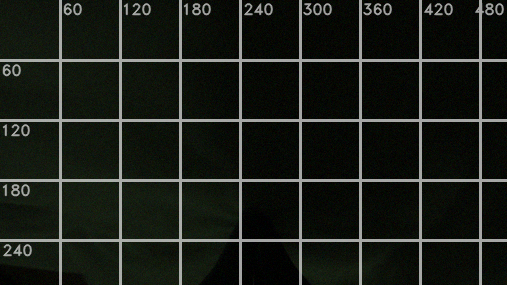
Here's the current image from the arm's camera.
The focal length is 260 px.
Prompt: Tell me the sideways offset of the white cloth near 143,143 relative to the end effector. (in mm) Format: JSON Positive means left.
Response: {"left_mm": 43}

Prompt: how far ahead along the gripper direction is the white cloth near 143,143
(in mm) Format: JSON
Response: {"estimate_mm": 21}

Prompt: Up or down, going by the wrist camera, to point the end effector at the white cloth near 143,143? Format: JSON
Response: {"estimate": "up"}

